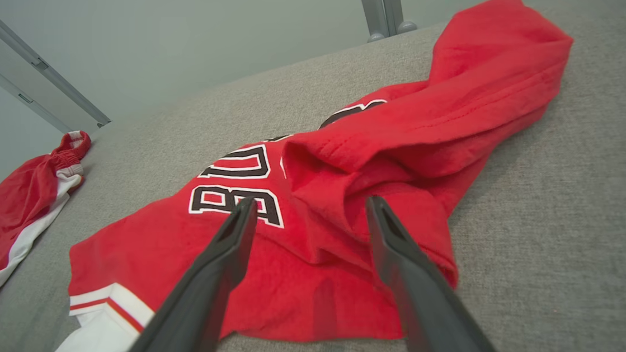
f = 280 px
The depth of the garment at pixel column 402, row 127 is 0.12 meters.
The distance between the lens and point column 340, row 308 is 0.14 meters.
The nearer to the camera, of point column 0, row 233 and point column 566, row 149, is point column 566, row 149.
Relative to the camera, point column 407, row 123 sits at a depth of 0.13 meters.
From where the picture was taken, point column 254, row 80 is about 0.37 meters away.
